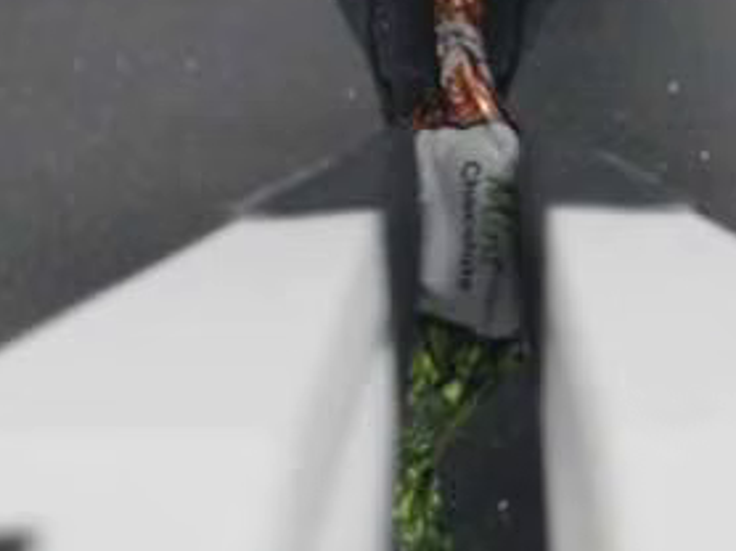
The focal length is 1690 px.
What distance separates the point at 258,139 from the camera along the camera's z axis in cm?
43.3

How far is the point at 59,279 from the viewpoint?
0.412 metres

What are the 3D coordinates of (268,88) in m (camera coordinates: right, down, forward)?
(-0.026, -0.049, 0.444)

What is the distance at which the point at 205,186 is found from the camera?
1.397ft

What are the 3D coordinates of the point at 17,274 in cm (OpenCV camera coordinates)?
(-8.5, 0.0, 41.5)

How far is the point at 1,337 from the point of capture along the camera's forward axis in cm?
40.4

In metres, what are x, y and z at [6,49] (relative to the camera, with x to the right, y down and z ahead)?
(-0.098, -0.062, 0.462)

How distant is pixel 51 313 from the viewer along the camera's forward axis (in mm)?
407

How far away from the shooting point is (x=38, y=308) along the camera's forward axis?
408 mm

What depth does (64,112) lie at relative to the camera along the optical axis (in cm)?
44.5

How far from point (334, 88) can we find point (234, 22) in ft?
0.127

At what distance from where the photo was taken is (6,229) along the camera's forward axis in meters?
0.424

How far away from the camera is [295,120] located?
43.6 cm
